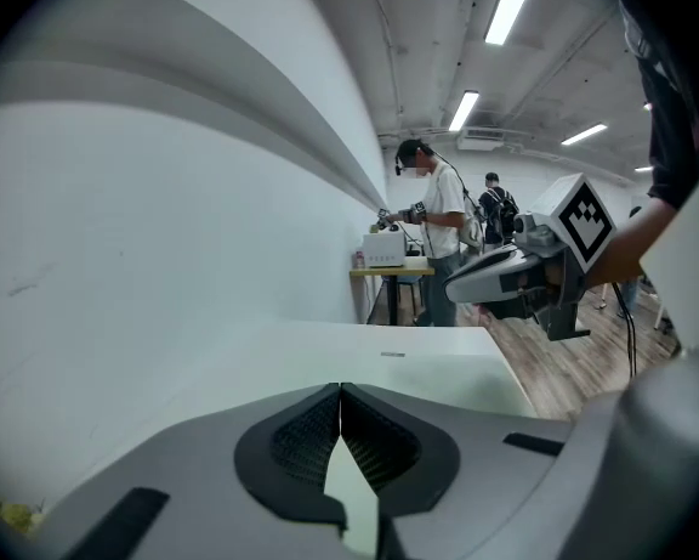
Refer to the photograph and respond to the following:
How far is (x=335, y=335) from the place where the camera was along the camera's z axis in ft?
1.45

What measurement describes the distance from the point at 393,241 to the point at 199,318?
1244mm

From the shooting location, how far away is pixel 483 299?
170mm

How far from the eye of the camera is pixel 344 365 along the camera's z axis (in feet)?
1.07

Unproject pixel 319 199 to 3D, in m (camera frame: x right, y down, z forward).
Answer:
(-0.158, -0.439, 0.949)

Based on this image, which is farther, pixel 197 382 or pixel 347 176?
pixel 347 176

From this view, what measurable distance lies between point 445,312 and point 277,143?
1485mm

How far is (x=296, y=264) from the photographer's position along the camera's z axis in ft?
2.37

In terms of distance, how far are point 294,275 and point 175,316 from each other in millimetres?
457

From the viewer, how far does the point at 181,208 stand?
0.29m

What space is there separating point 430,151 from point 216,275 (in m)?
1.47

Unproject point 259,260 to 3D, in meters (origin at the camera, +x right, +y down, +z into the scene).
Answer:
(-0.274, -0.061, 0.518)

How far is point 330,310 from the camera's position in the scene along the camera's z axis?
104.9 centimetres

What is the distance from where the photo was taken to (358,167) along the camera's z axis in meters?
1.25

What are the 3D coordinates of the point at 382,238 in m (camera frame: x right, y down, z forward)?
(0.247, -0.306, 1.333)

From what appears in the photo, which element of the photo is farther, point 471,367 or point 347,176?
point 347,176

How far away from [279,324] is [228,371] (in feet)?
0.74

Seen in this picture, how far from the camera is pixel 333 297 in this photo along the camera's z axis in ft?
3.58

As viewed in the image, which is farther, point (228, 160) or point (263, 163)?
point (263, 163)

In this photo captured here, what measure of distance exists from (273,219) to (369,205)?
2.12 meters

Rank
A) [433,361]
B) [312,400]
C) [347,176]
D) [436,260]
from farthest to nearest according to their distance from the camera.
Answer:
[347,176] → [436,260] → [433,361] → [312,400]

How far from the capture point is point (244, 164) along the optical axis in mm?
449

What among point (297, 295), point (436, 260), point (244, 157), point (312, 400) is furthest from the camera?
point (436, 260)
